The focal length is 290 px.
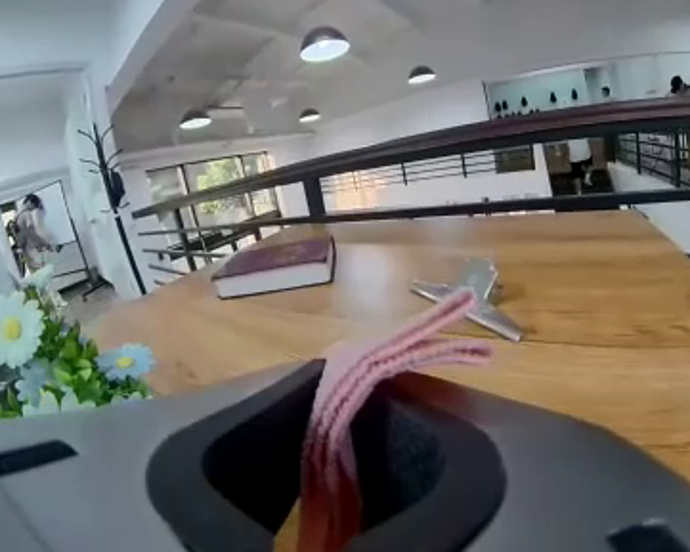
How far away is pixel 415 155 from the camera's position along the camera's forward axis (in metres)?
0.783

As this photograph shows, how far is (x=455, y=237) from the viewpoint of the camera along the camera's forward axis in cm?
58.1

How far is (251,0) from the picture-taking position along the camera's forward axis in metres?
2.652

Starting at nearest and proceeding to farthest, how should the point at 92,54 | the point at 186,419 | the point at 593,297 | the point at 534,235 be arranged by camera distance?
the point at 186,419, the point at 593,297, the point at 534,235, the point at 92,54

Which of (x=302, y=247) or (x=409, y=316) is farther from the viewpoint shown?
(x=302, y=247)

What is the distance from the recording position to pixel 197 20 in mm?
2636

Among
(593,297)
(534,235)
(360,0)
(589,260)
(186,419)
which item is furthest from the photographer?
(360,0)

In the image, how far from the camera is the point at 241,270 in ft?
1.713

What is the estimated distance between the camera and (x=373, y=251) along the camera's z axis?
0.611 meters

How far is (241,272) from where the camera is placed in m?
0.517

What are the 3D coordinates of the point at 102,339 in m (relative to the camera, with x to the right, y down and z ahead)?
(-0.440, 0.132, 0.444)

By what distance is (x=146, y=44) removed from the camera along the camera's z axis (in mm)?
1328

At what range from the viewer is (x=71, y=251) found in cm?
321.6

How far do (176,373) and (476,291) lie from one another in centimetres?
38.5

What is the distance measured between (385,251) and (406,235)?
0.093 m

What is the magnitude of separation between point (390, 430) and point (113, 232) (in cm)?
280.8

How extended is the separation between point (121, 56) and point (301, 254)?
240.7 centimetres

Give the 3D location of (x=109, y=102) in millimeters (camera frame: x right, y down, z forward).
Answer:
(-2216, -1526, 1928)

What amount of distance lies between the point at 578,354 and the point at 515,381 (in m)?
0.070

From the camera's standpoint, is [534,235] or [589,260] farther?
[534,235]

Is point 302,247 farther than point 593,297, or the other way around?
point 302,247

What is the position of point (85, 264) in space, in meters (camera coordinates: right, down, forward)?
(-3.710, -0.017, 3.342)

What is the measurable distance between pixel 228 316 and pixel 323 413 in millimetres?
411
